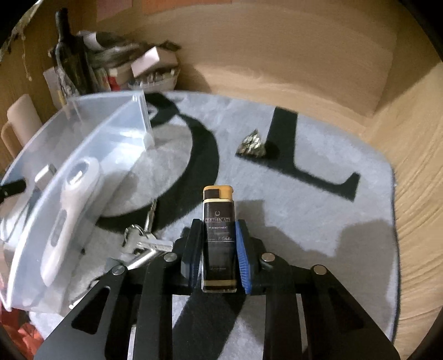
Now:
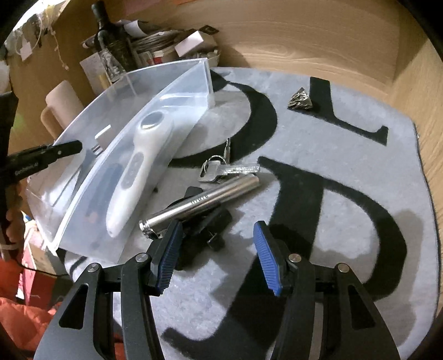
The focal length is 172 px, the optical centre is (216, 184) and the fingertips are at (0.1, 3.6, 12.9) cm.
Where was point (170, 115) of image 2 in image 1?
[96, 165]
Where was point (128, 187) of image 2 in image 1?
[54, 246]
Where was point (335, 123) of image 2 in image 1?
[292, 176]
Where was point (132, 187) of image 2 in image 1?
[57, 246]
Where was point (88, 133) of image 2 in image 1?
[35, 165]
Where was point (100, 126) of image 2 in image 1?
[46, 159]
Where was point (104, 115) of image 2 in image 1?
[53, 142]
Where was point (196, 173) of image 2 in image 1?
[119, 240]
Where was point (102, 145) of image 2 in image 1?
[41, 189]
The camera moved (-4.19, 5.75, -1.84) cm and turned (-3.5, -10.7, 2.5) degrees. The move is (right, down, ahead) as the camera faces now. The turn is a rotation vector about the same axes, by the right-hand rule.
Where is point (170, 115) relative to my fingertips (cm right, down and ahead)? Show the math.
Same point in image 1: (96, 165)
Lens distortion: too large to triangulate
Depth by eye ≈ 16.5 cm
Right of the camera ≈ -4.9 cm
Down from the camera ≈ -7.2 cm
From the fingertips = (right, down, depth) - fingertips = (-4.9, -7.2, 16.5) - (0.1, 3.6, 12.9) = (-5.0, -10.8, 3.6) cm
Would closing now pinch that exact spot? no
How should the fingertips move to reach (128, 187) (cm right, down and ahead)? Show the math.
Same point in image 1: (54, 246)
Lens distortion: too large to triangulate
Depth by eye ≈ 15.0 cm
Right of the camera ≈ -8.5 cm
Down from the camera ≈ 0.3 cm
From the fingertips = (right, down, depth) - fingertips = (-8.5, 0.3, 15.0) - (0.1, 3.6, 12.9) = (-8.6, -3.3, 2.1) cm
Would closing now pinch that exact spot? no
